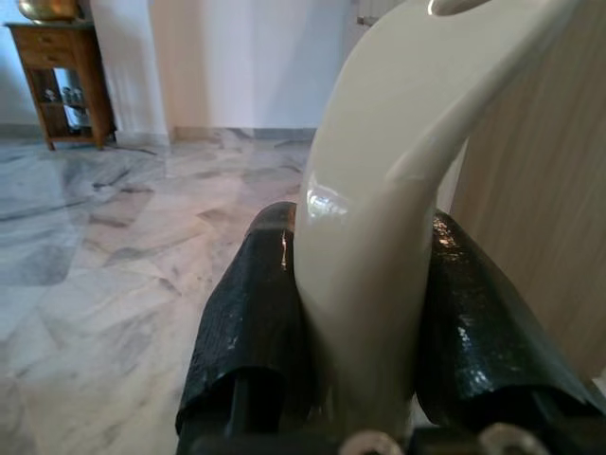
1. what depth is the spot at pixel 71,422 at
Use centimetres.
approx. 84.2 cm
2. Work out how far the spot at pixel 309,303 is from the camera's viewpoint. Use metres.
approx. 0.060 m
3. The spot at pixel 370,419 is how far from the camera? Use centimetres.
approx. 6.6 cm
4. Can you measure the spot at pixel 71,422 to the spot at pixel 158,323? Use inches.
approx. 12.4 in
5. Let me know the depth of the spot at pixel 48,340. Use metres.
approx. 1.041 m
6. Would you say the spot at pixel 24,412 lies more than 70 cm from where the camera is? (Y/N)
Y
